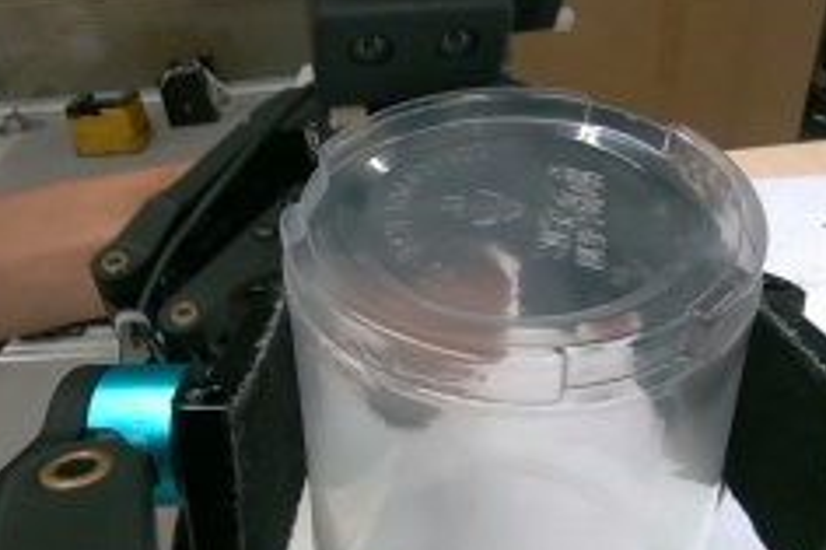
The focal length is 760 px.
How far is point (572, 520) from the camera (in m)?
0.083
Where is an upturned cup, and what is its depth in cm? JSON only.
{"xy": [523, 394], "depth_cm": 7.4}
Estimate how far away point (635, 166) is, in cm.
9.9
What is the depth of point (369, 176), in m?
0.096
